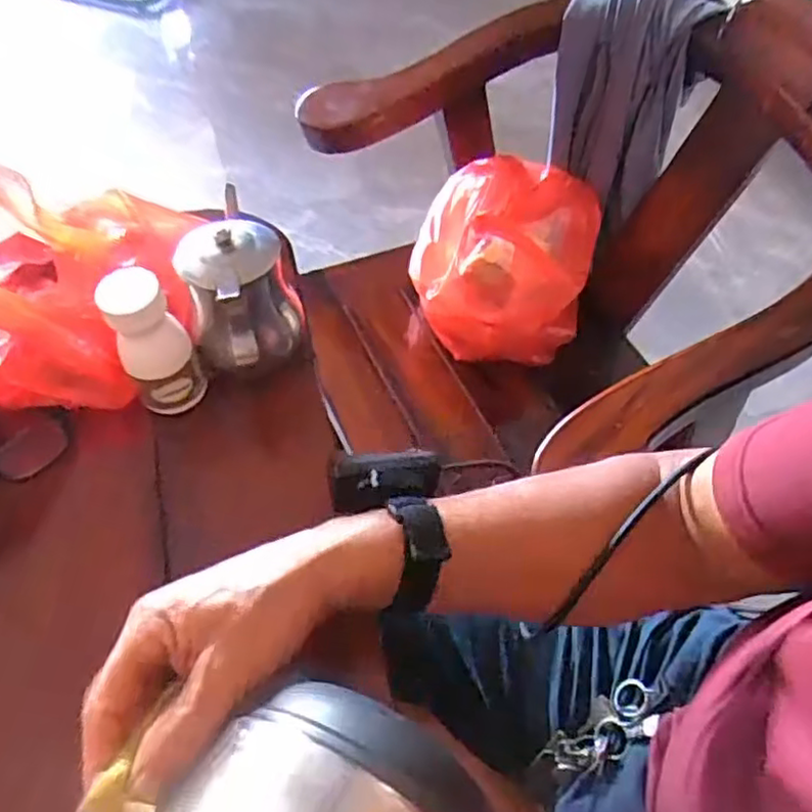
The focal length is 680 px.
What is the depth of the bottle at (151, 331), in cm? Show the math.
Edges: (112, 271), (188, 410)
Physical size ≈ 10.9 cm
Size in the image = √((188 − 112)² + (410 − 271)²) = 158 px
Depth = focal length × physical size ÷ size in the image = 680 × 10.9 ÷ 158 = 46.9 cm
